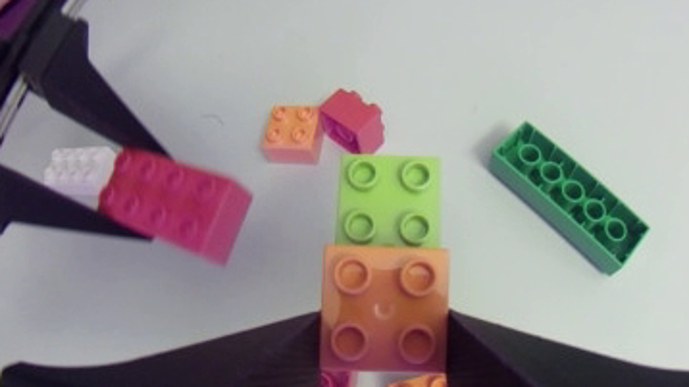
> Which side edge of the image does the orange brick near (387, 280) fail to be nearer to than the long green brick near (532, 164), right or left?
Right.
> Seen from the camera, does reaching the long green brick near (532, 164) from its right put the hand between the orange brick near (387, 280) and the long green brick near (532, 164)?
No.
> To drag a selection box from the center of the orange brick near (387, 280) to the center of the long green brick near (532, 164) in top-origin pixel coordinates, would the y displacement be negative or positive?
Negative.
